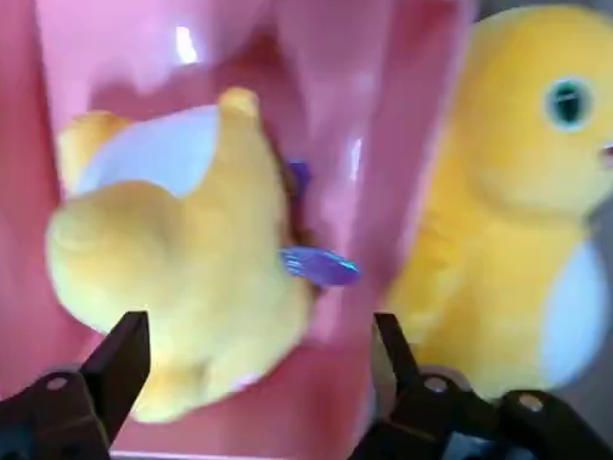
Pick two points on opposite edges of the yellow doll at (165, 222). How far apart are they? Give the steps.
True size ≈ 16.5 cm
Opposite edges: (138, 123), (214, 400)
Size in pixels = √((214 - 138)² + (400 - 123)²) = 287 px
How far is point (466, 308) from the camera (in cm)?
24.0
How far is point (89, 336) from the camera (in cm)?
40.2
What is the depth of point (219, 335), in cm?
25.2
